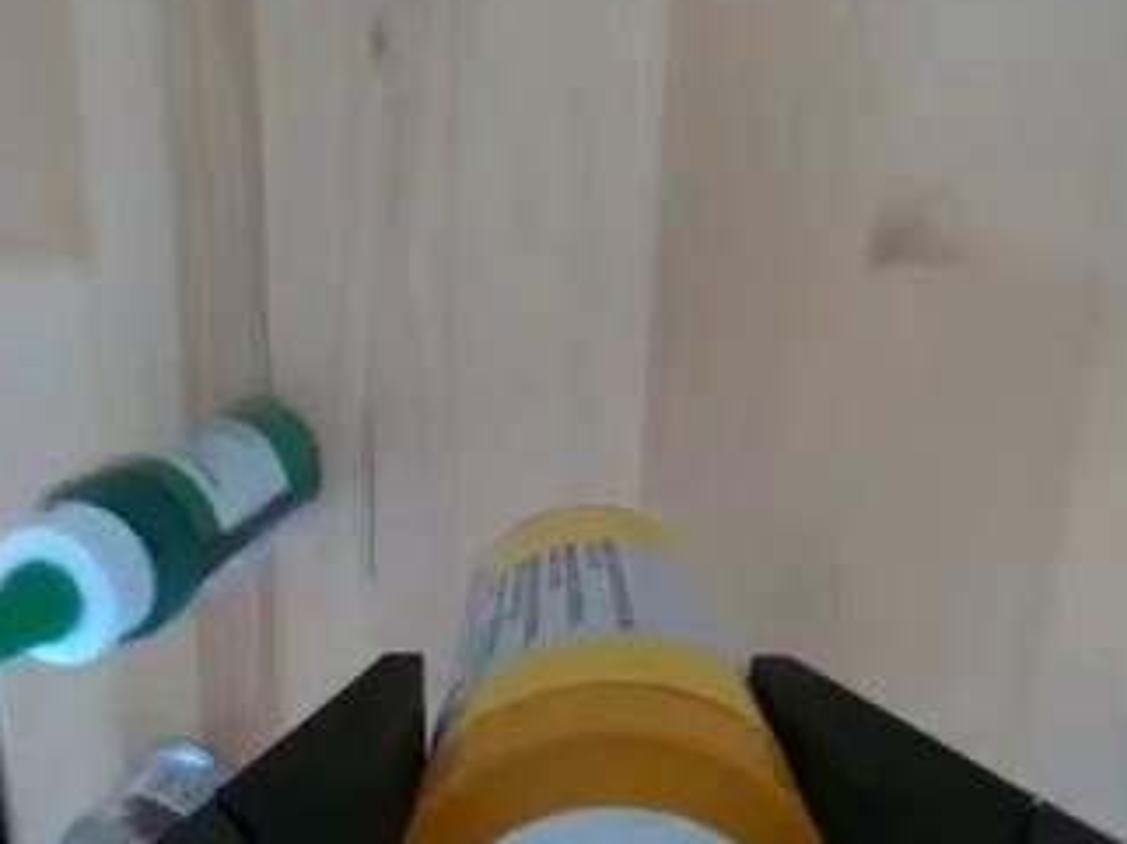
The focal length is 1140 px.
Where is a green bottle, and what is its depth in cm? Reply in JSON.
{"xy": [145, 530], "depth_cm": 21.6}
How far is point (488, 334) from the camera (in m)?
0.271
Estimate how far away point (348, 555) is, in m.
0.296
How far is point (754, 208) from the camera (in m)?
0.250
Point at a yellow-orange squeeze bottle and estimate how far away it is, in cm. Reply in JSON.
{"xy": [582, 716], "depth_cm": 8.4}
